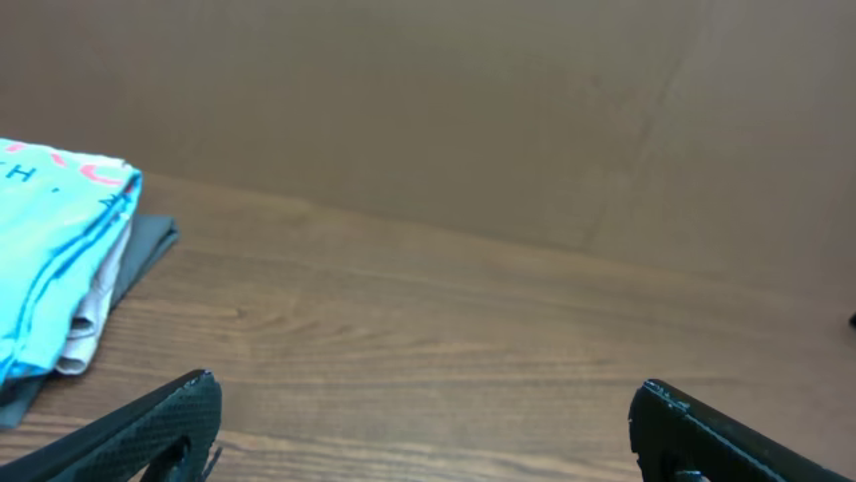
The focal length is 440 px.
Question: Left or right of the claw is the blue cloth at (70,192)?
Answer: left

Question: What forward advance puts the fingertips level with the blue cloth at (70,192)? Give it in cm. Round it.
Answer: 23

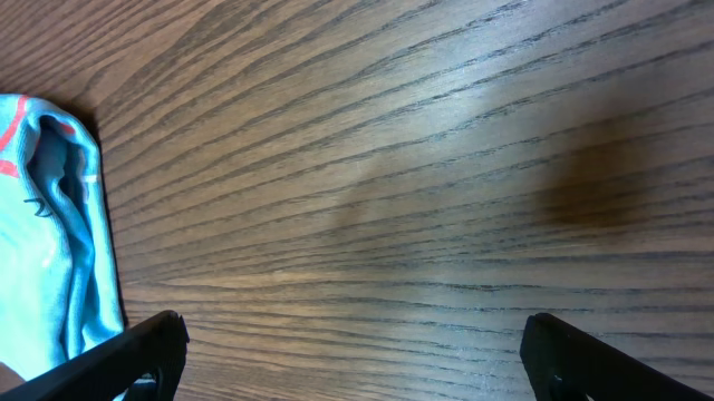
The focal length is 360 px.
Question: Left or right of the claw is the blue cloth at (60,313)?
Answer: left

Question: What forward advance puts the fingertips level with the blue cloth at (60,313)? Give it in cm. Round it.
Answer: 9

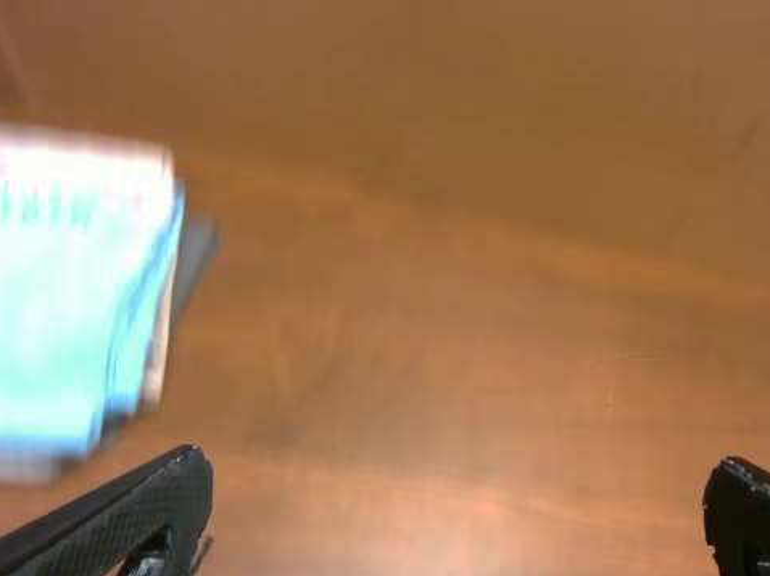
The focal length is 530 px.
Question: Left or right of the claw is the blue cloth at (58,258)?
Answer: left

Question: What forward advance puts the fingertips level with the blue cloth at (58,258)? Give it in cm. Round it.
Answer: 28

